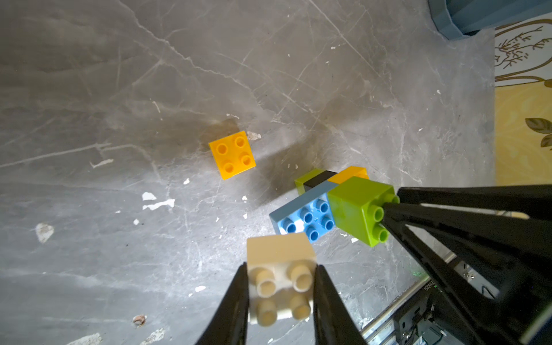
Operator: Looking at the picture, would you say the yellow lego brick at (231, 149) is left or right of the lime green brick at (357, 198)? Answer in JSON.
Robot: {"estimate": "left"}
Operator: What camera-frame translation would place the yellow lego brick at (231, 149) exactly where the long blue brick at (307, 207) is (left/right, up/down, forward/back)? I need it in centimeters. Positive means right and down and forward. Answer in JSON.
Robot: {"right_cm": 6.4, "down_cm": 4.5, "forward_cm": -0.5}
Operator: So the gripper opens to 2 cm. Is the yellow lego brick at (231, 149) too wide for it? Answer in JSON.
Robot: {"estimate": true}
